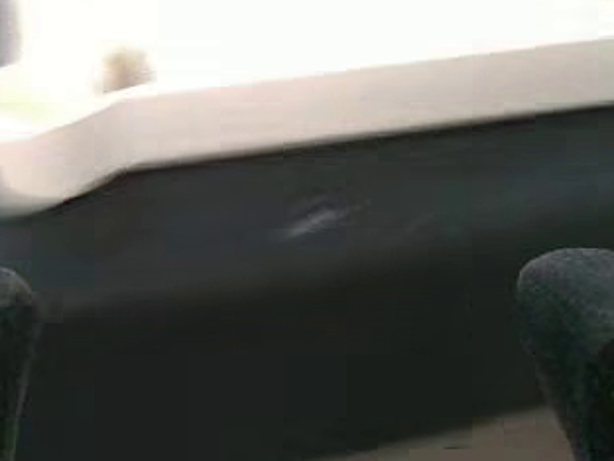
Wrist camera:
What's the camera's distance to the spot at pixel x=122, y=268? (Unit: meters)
0.264 m, roughly.

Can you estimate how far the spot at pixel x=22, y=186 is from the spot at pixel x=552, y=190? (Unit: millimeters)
Close to 189 mm.

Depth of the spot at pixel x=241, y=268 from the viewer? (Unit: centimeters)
Roughly 27.3 cm.

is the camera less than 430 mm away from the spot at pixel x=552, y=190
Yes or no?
Yes

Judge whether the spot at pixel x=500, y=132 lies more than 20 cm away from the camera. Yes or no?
Yes

